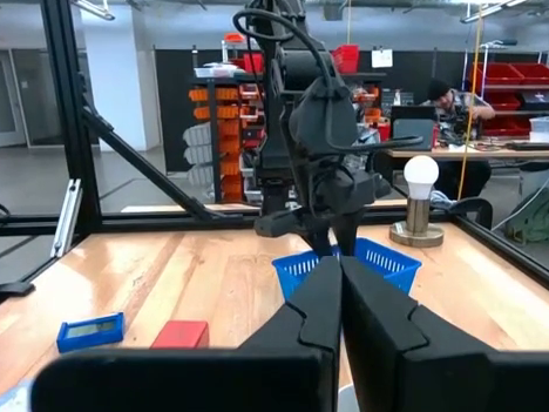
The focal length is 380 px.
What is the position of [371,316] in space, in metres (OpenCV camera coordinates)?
(0.018, 0.020, 0.069)

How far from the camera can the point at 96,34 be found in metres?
4.534

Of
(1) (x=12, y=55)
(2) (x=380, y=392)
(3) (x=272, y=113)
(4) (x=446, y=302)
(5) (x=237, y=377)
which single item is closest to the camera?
(5) (x=237, y=377)

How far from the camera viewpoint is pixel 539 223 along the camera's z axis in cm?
250.8

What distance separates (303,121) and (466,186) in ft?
7.652

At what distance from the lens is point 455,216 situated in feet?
2.439

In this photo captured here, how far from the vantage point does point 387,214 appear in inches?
30.01

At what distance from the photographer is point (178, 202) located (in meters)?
0.747

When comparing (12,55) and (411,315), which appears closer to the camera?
(411,315)

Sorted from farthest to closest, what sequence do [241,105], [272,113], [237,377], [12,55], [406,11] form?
1. [12,55]
2. [406,11]
3. [241,105]
4. [272,113]
5. [237,377]

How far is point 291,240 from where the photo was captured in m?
0.694

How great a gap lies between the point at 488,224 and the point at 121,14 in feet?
15.963

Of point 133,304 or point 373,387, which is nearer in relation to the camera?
point 373,387

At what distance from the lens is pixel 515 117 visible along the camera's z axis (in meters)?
3.206

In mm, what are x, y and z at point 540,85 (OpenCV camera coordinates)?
(2435, -1108, 3296)

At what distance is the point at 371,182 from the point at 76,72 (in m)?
0.559

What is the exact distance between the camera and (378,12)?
409.1cm

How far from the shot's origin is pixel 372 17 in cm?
409.8

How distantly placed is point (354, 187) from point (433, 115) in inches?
76.27

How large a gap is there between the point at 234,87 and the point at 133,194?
1573mm

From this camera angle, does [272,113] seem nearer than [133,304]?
No

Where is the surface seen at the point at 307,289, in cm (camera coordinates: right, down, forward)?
(0.7, 1.8, 8.0)

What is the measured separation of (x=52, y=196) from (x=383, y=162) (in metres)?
2.637
